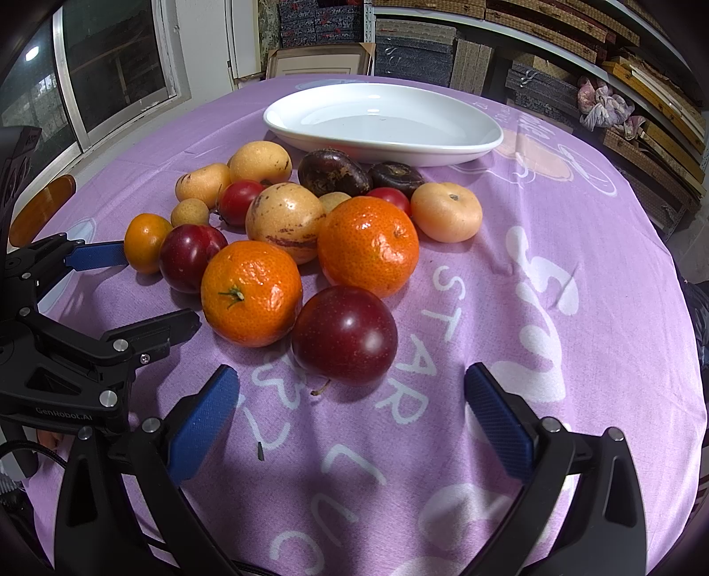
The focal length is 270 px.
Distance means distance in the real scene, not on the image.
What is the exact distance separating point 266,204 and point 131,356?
92 mm

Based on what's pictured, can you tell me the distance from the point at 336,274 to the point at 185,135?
430 mm

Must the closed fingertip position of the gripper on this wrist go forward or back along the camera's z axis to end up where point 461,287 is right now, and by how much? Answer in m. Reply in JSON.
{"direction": "forward", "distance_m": 0.021}

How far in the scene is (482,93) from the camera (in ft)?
3.179

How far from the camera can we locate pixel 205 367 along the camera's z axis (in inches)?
4.66

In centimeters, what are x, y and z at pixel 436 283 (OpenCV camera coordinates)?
(4.9, -0.4, 15.3)

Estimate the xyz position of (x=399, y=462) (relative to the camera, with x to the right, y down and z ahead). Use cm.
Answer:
(2.0, 7.0, 9.3)

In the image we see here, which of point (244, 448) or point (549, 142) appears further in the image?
point (549, 142)

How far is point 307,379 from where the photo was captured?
11.6 cm

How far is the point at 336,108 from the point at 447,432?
14.63 inches

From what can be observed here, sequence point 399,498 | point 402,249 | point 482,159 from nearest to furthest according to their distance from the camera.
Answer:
point 399,498
point 402,249
point 482,159

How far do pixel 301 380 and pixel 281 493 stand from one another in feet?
0.171

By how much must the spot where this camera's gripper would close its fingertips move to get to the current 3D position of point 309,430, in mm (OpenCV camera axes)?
(-18, 22, -27)

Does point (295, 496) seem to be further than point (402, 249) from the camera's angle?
No

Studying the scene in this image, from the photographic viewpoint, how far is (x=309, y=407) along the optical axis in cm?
10.8

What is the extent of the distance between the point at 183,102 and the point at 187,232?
4.774 feet

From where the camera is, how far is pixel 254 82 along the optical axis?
47.49 inches

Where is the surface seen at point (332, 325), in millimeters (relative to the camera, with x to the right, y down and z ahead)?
(-6, 12, 92)

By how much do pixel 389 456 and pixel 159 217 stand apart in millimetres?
186

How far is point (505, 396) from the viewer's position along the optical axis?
3.13 inches

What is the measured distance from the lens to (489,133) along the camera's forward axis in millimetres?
252

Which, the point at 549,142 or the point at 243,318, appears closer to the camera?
the point at 243,318

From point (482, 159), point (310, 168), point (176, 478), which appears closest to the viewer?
point (176, 478)

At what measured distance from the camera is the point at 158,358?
0.085 metres

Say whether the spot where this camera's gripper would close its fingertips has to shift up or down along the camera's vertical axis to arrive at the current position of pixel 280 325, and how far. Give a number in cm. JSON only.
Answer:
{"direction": "up", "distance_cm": 2.2}

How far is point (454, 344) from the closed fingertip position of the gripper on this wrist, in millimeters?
52

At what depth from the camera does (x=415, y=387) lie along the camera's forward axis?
11.6cm
